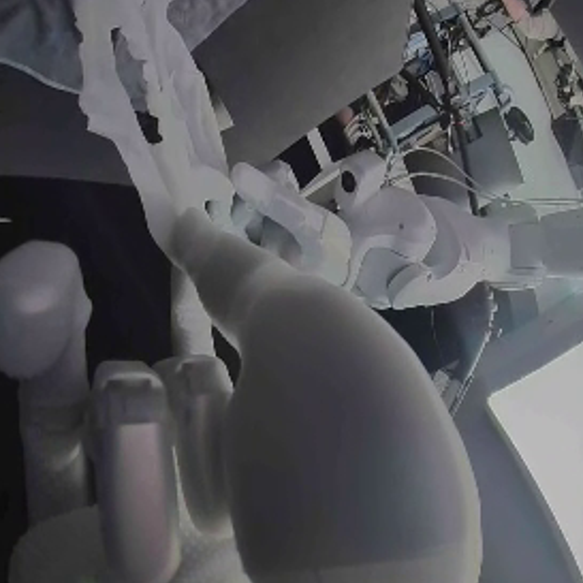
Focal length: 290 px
What is the true 3D distance from the point at (210, 37) to the point at (73, 127)? Tell me briefly. Somewhere around 195 millimeters.
From the point at (332, 37), how far is the point at (69, 80)? Tell me briefly. Around 392 millimeters.
Please compute the straight-line distance between the point at (389, 133) and the point at (383, 54). Tell me briefly. Around 683 millimeters, point to point.
Say whether the point at (225, 20) is located less than 230 millimeters from the camera that shot this. Reply YES or NO. NO.
If I'm looking through this camera, how far away is the point at (389, 133)? Tell me briefly. Looks like 1156 millimeters.
Determine whether the point at (383, 54) is located at a distance greater than 1000 millimeters from the camera. Reply YES or NO. NO.
The point at (69, 80) and the point at (332, 37): which of them is farther from the lens? Answer in a sentence. The point at (332, 37) is farther.
depth from camera for the point at (210, 37)
Answer in a sentence. The camera is 307 millimeters from the point at (210, 37).
